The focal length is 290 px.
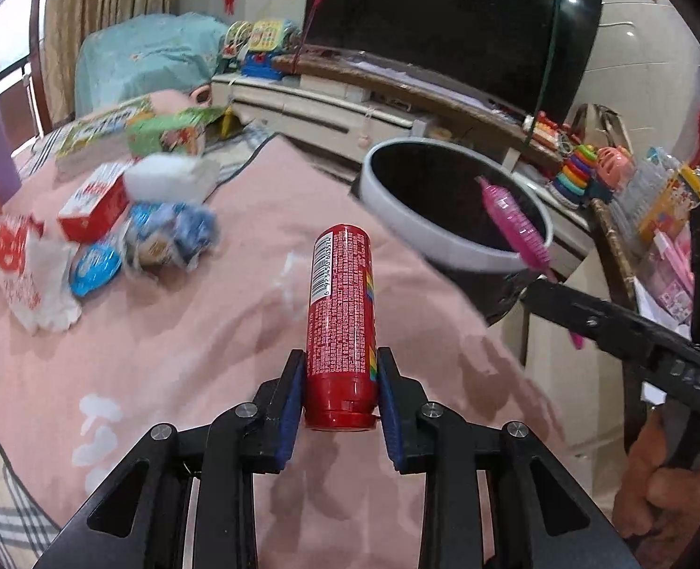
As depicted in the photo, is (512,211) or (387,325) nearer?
(512,211)

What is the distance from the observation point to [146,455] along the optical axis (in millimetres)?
51

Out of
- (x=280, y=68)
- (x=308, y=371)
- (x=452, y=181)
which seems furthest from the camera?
(x=280, y=68)

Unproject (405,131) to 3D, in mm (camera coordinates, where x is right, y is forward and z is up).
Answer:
(211, 951, 564)

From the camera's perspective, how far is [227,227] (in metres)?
0.20

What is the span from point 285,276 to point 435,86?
1.10m

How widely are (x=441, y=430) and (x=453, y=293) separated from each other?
14.0cm

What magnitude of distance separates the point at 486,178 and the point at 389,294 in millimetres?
237

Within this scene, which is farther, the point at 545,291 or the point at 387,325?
the point at 387,325

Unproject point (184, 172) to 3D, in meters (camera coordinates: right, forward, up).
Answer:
(-0.131, 0.191, 0.089)

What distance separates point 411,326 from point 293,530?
0.434ft

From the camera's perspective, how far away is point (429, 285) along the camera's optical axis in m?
0.20

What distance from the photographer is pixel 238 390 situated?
132 mm

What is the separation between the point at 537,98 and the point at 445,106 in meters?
0.39

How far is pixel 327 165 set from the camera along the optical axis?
1.20 meters

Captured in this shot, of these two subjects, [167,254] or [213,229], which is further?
[213,229]

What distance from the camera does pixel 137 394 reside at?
11.5 centimetres

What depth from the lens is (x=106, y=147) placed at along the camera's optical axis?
0.24m

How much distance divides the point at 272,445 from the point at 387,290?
5.30 inches

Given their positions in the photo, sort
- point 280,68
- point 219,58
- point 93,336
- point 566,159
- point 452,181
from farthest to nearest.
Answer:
point 219,58 > point 280,68 > point 566,159 > point 452,181 > point 93,336

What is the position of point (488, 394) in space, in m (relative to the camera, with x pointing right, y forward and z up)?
(0.085, 0.154, -0.067)

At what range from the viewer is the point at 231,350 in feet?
0.47

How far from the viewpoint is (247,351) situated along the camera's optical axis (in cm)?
14.6
